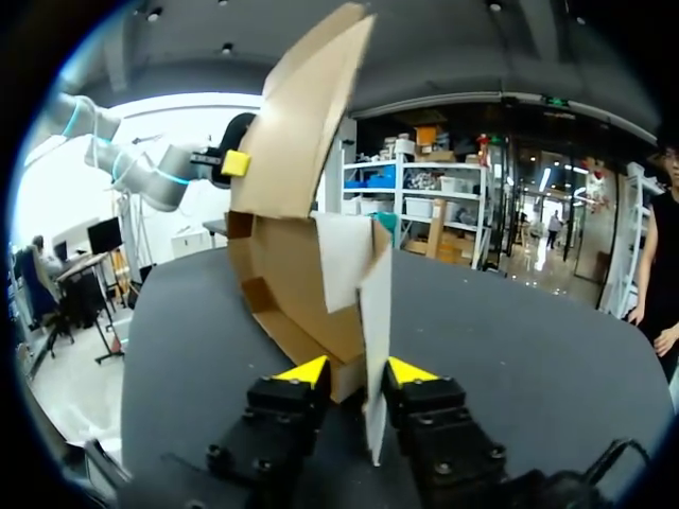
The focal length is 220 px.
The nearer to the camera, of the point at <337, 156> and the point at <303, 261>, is the point at <303, 261>.
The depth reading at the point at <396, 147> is 265.8 centimeters.
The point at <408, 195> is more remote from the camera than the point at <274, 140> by 270.5 centimeters.
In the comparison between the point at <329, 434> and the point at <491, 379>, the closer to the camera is the point at <329, 434>.
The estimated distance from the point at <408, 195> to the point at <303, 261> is 294.1 centimeters.
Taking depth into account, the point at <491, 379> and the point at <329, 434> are 15.9 centimeters apart.
